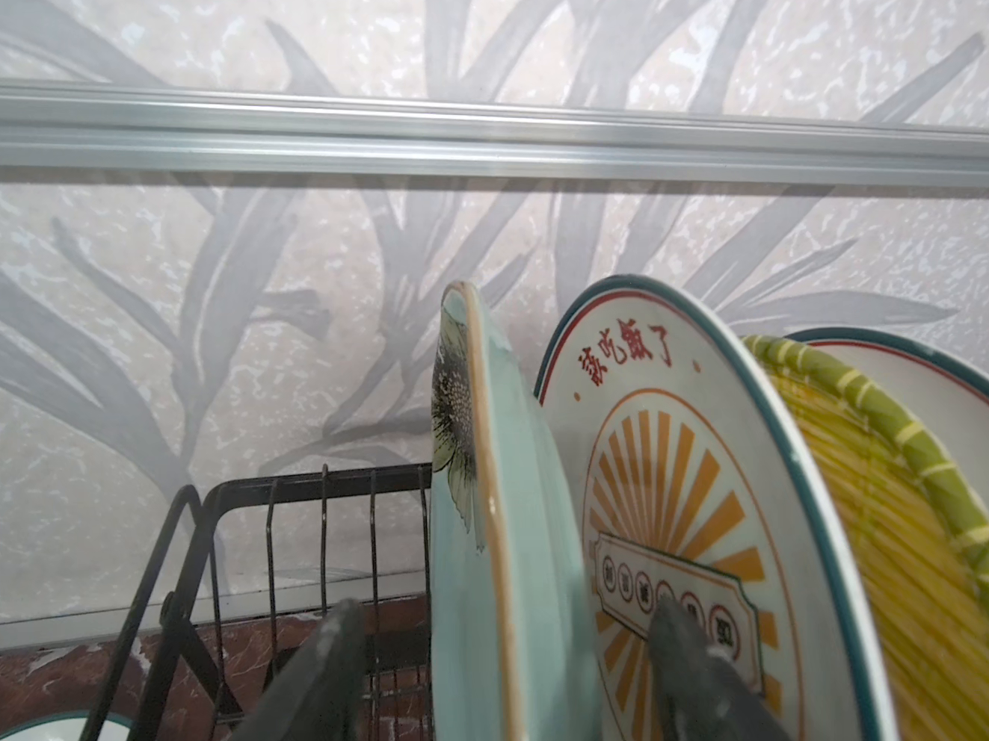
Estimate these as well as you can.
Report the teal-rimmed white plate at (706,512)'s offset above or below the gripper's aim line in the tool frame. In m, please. down 0.020 m
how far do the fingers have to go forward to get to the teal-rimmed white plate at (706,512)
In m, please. 0.047 m
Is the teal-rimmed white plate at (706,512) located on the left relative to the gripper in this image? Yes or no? no
